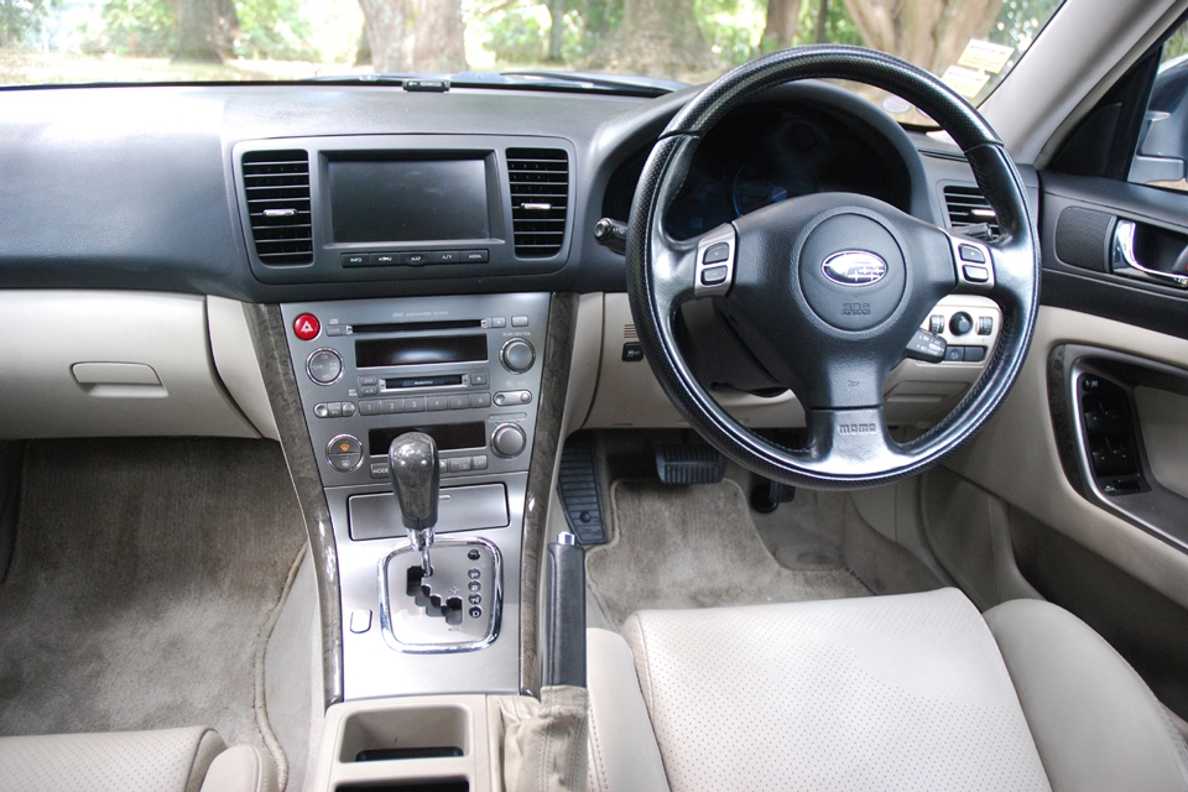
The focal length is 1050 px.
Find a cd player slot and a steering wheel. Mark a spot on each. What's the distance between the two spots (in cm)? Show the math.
Cd player slot: at (415, 327), depth ≈ 111.1 cm
Steering wheel: at (830, 282), depth ≈ 87.3 cm
Difference across the image ≈ 38.5 cm
Depth difference = 111.1 − 87.3 = 23.8 cm
Distance = √(difference across the image² + depth difference²) = √(38.5² + 23.8²) = 45.3 cm
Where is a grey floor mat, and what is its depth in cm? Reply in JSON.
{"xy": [696, 553], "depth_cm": 152.8}
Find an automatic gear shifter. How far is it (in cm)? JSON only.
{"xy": [416, 489], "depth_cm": 96.3}
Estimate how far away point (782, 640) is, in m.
0.973
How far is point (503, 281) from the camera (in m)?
1.106
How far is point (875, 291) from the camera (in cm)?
87.5
